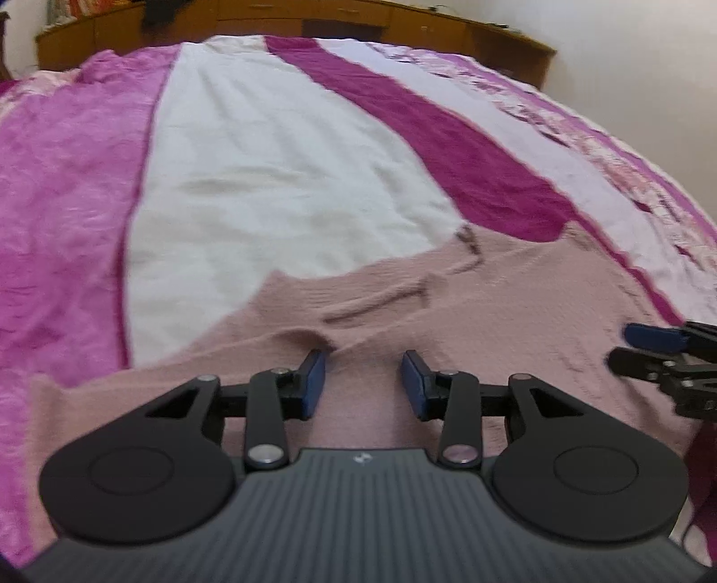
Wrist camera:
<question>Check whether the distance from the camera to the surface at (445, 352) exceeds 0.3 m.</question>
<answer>No</answer>
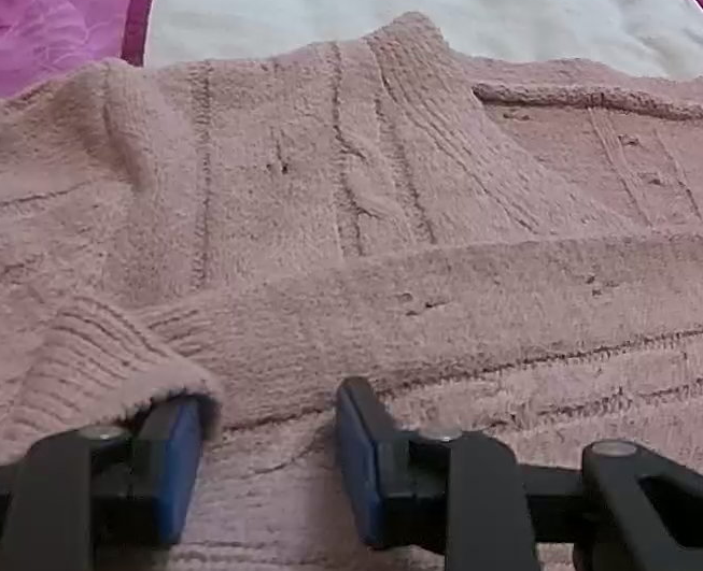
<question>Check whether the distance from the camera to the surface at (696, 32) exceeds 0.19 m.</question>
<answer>Yes</answer>
